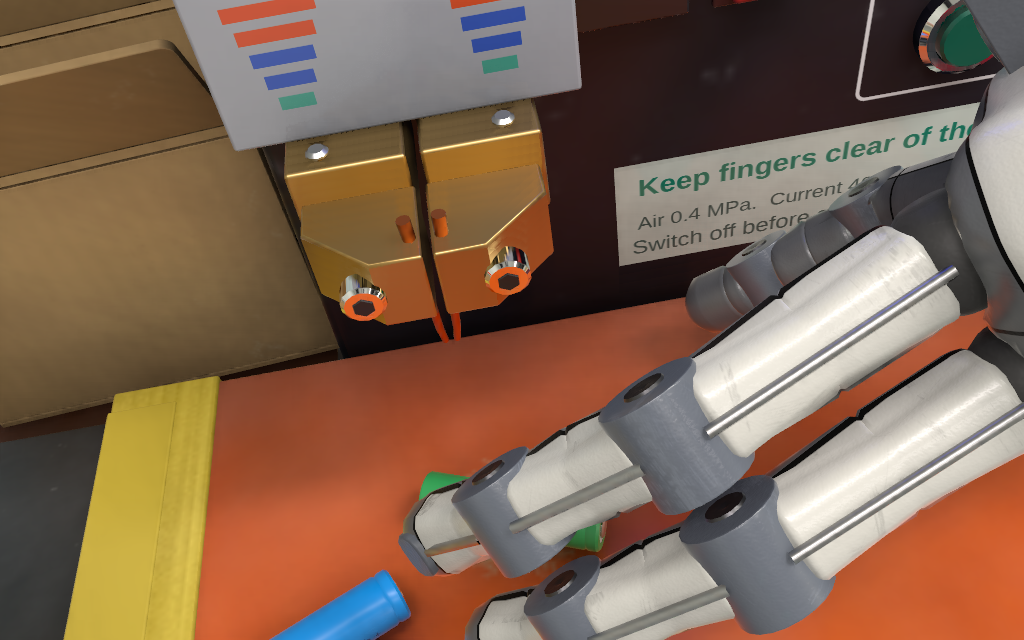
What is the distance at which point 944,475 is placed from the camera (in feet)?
0.472

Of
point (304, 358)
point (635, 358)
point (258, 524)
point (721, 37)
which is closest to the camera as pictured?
point (721, 37)

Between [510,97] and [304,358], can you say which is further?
[304,358]

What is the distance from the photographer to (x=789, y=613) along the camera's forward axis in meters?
0.145

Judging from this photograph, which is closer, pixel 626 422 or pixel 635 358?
pixel 626 422

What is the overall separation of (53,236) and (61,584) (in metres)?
0.116

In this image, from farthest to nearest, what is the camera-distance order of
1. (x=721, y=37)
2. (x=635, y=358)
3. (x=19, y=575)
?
(x=19, y=575) > (x=635, y=358) > (x=721, y=37)

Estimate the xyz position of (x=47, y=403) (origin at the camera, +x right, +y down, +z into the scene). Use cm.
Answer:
(-17.8, 3.2, 37.2)

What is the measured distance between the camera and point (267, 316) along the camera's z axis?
36.0 cm

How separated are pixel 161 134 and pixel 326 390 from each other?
0.306 feet

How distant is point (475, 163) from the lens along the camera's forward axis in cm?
20.6

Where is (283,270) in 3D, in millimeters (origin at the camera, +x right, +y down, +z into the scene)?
(-81, -18, 346)

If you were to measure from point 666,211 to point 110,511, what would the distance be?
188 mm

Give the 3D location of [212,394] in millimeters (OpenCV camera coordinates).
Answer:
(-96, 24, 311)

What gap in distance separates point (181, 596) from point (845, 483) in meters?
0.190

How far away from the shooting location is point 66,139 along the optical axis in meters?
0.287

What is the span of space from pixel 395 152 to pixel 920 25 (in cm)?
15.1

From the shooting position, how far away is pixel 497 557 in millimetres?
163

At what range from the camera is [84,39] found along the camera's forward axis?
36.7 centimetres

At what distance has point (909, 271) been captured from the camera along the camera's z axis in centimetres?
14.0

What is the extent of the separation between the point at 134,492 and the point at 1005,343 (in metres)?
0.239

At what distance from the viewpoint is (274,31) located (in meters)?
0.189
